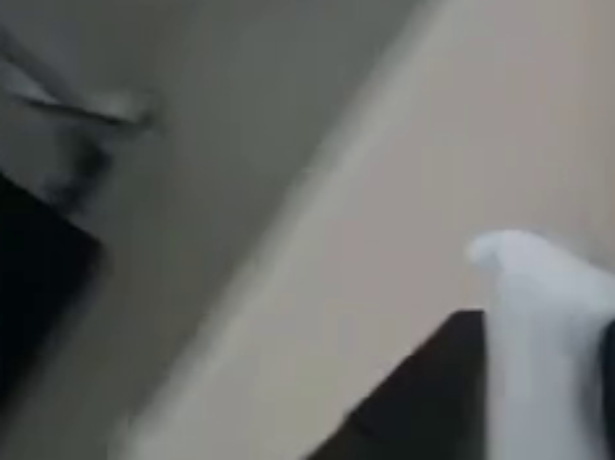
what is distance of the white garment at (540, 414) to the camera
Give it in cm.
Around 10.9 cm.
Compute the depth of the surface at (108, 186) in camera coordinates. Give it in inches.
Around 91.7 in.
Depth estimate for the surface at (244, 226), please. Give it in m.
Around 1.936 m.
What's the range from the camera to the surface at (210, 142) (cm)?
Around 219.4 cm.
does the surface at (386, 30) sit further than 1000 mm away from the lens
Yes.
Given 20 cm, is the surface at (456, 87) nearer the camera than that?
No.
